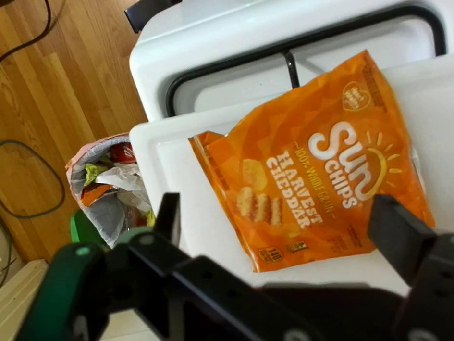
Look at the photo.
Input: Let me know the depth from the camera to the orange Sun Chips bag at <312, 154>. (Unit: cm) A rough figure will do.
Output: 26 centimeters
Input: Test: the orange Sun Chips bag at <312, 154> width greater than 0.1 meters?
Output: yes
